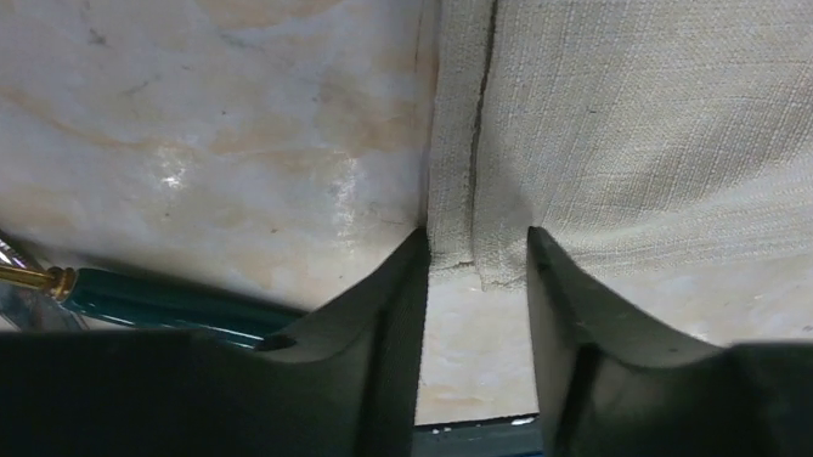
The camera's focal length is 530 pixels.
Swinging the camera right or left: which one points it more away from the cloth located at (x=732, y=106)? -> left
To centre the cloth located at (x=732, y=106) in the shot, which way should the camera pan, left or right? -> right
